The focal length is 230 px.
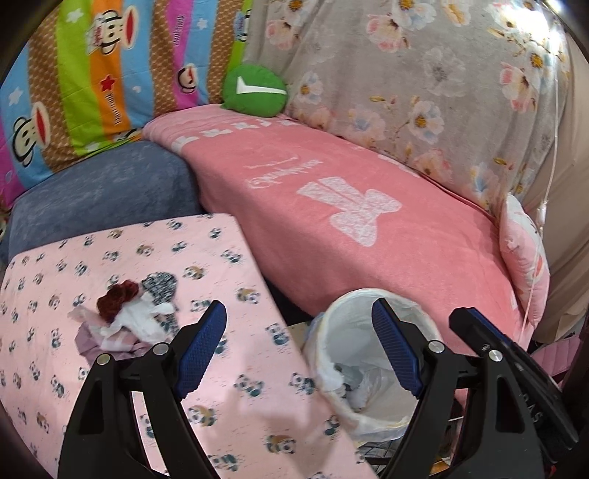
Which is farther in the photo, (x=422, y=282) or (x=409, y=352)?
(x=422, y=282)

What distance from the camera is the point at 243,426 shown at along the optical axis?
19.4 cm

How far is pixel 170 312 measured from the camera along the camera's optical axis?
0.834ft

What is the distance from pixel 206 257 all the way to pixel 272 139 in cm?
55.0

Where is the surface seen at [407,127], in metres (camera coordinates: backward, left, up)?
(-0.764, -0.438, 0.464)

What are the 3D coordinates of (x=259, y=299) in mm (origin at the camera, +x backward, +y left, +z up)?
(-339, 62, -89)

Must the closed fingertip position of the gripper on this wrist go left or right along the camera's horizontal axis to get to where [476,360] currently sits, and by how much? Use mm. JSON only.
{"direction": "right", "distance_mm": 74}

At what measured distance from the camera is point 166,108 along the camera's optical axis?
73.9cm

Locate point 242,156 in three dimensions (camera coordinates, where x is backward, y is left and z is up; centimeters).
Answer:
(-60.0, 16.4, 24.3)

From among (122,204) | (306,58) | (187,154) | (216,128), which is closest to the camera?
(122,204)

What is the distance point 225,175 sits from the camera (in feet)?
1.757

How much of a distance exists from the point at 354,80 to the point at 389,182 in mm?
502

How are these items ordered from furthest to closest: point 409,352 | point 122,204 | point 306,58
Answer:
point 306,58
point 122,204
point 409,352

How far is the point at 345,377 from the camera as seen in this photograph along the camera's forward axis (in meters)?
0.422

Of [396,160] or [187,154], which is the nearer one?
[187,154]

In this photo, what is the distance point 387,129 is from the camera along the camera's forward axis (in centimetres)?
82.8

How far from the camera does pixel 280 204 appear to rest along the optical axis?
1.546 ft

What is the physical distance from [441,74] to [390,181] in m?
0.503

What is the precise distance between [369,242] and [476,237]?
44.7 cm

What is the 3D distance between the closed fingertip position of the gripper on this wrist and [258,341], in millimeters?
195

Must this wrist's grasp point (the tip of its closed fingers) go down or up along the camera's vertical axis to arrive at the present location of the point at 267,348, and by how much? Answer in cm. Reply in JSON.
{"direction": "down", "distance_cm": 11.0}

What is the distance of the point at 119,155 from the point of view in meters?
0.608

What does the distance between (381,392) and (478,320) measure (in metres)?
0.404

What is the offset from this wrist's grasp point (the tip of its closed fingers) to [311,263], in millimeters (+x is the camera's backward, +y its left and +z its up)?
(-336, -24, -11)

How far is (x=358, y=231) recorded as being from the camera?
45.1cm

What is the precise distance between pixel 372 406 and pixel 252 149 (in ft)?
2.480

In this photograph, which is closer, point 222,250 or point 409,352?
point 409,352
